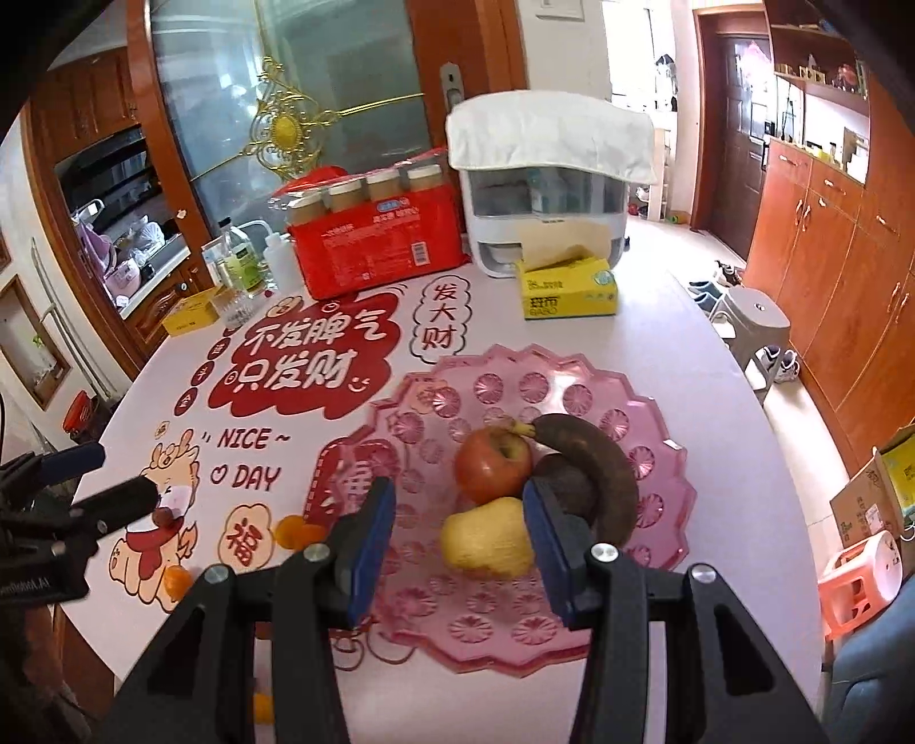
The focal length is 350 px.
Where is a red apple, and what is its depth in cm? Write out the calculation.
Location: (496, 467)
Opposite edges: (453, 474), (533, 451)
Span in pixels = √((533 - 453)² + (474 - 451)²) = 83 px
True span ≈ 6.7 cm
Distance = focal length × true span / span in pixels = 350 × 6.7 / 83 = 28.3 cm
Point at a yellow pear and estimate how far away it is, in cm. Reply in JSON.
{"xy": [487, 542], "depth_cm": 21.0}
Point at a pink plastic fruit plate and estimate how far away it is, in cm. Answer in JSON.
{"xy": [435, 602], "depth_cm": 21.3}
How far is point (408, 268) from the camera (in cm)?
57.4
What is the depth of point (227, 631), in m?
0.046
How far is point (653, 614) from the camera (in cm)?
6.2
